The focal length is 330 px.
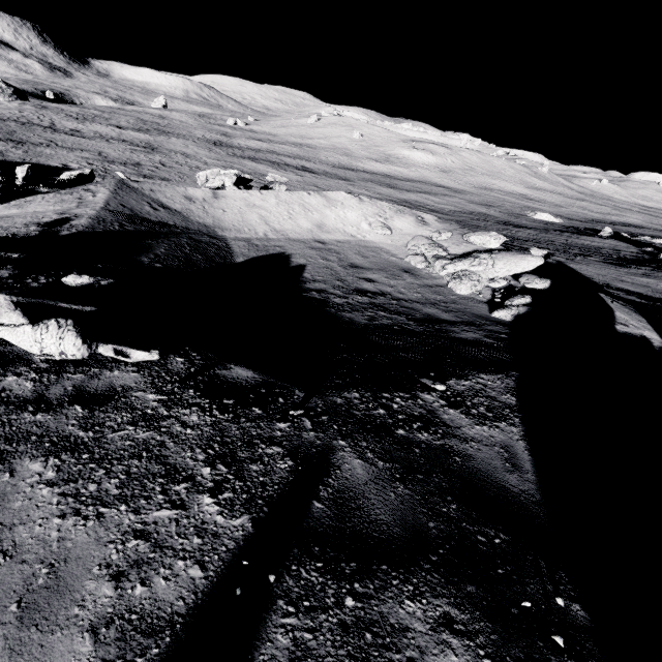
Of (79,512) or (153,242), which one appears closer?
(79,512)

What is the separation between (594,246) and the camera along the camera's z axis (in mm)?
35156

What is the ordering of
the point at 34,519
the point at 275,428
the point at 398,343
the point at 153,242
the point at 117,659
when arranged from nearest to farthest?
the point at 117,659, the point at 34,519, the point at 275,428, the point at 398,343, the point at 153,242

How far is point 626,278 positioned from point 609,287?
465 cm

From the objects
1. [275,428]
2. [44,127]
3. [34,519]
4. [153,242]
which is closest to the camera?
[34,519]

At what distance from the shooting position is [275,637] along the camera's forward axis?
1922 millimetres

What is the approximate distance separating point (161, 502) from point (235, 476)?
0.58 m

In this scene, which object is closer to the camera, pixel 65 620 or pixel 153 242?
pixel 65 620

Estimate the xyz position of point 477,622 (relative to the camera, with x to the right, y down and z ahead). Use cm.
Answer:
(93, 185, 210)

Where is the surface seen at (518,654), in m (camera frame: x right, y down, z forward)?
(1.13, 1.94, 1.99)

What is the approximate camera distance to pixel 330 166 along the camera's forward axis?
248 feet

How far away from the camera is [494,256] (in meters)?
10.9

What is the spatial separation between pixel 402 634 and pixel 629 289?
2472 centimetres

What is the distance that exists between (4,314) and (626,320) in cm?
1315

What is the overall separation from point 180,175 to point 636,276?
46945 mm

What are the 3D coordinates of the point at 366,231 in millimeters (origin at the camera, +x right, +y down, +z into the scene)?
(1606, -4493, 14898)

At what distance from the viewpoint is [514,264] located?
409 inches

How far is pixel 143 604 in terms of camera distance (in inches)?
79.1

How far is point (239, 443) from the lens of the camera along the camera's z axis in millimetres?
3240

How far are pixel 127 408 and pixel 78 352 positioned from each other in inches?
36.8

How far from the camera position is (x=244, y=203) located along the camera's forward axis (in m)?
14.4

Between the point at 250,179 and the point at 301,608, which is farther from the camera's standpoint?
the point at 250,179

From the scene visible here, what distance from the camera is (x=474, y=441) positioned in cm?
381
